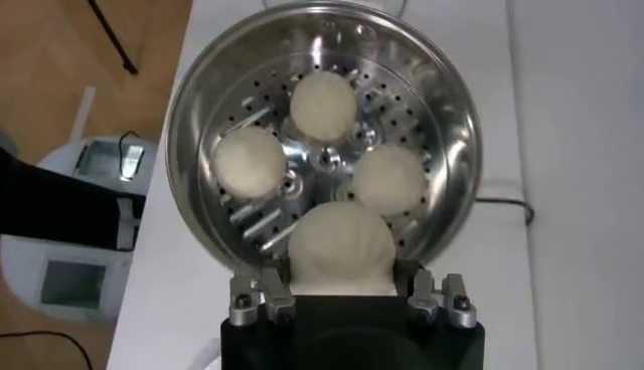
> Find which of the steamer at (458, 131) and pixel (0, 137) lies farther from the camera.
pixel (0, 137)
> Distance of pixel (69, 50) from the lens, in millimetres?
1416 millimetres
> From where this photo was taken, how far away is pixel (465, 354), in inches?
5.2 inches
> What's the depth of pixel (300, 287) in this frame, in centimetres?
22.9 centimetres
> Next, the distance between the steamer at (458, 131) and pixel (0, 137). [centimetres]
90.3 centimetres
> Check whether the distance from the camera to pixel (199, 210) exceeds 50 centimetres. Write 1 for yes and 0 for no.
0
